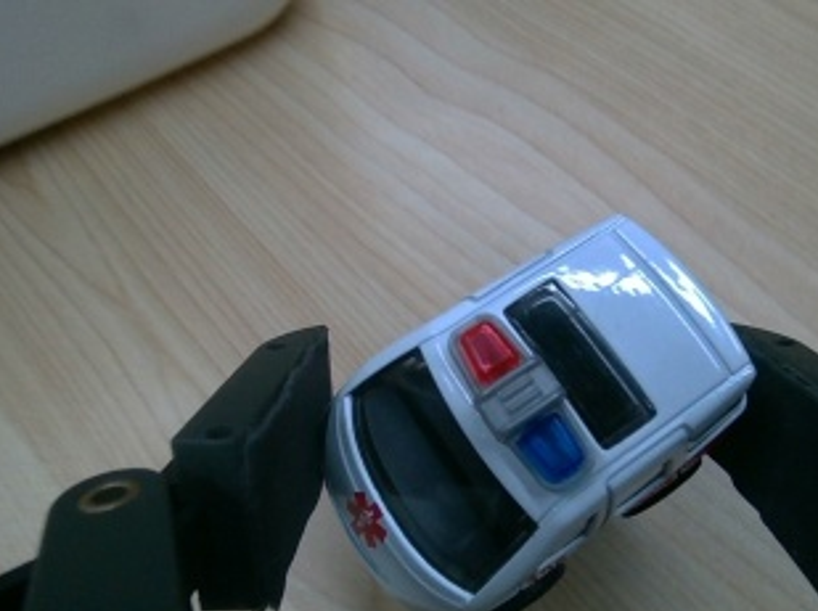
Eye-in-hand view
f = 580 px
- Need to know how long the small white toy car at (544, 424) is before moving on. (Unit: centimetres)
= 6.1
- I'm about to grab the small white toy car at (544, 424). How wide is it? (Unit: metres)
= 0.035
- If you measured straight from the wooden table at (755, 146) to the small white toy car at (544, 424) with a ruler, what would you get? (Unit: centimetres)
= 13.7
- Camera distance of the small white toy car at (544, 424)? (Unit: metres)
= 0.074
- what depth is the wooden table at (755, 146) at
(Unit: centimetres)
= 17.0
